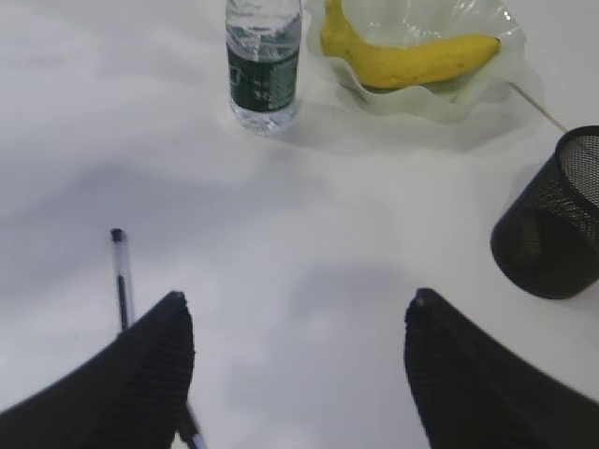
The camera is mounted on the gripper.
Give the depth of the point at (430, 298) relative to the camera. Give it in cm. Format: JSON
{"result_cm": 11.0}

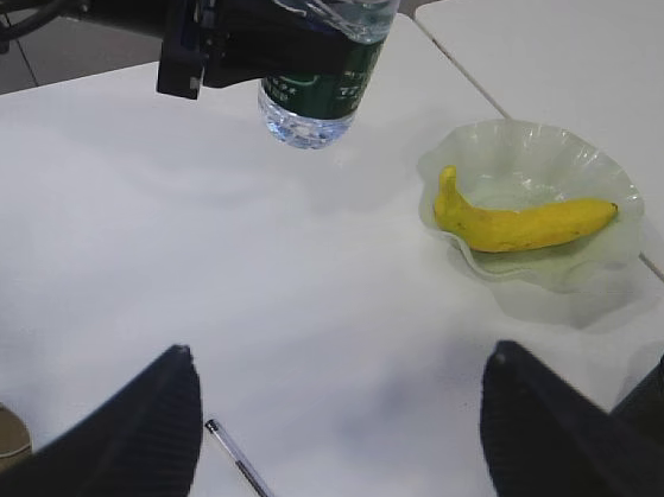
Give the depth of the point at (536, 188) relative to the camera. Give it in cm. Format: JSON
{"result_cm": 64.0}

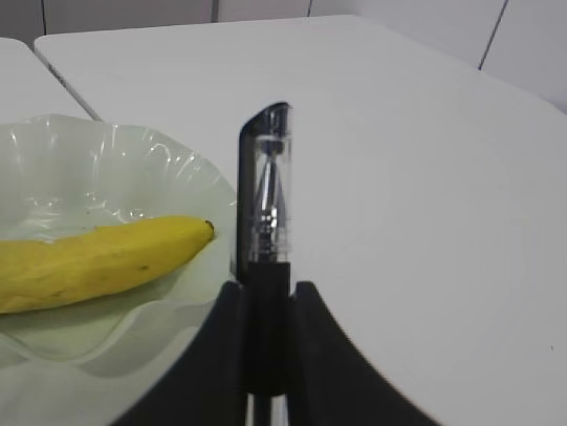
Give the depth of the point at (426, 148) relative to the camera. Give it in cm. Format: JSON
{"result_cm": 57.6}

